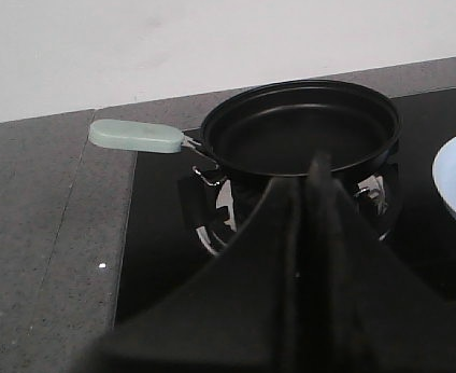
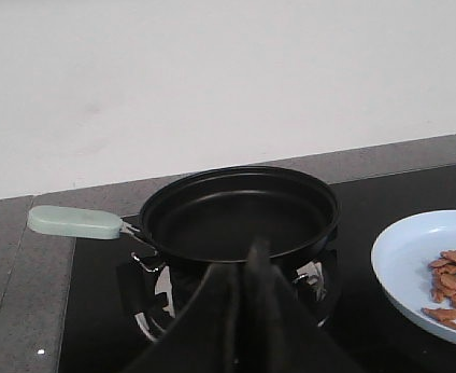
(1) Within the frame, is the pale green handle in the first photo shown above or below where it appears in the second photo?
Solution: Above.
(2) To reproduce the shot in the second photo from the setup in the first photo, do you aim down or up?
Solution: Up.
